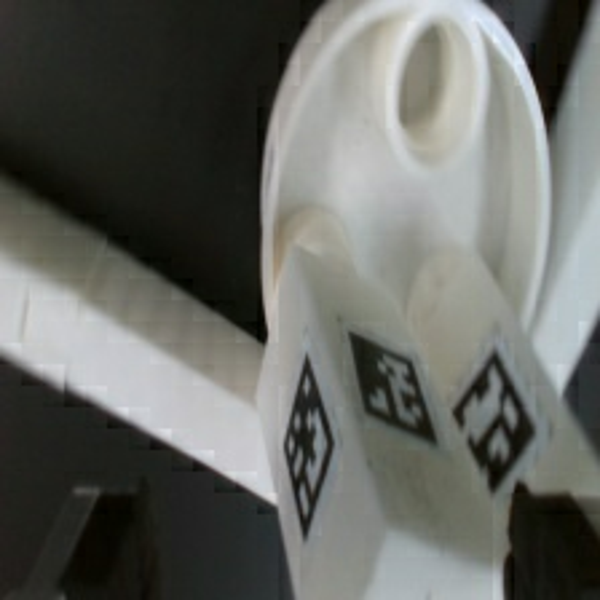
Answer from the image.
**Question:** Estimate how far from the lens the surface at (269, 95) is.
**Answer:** about 0.157 m

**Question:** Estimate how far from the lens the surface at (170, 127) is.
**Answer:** about 0.157 m

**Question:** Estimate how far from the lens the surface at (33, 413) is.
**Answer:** about 0.180 m

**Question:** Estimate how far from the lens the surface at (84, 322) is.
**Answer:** about 0.140 m

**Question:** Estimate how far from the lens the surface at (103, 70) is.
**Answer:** about 0.150 m

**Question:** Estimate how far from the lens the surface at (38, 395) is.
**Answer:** about 0.178 m

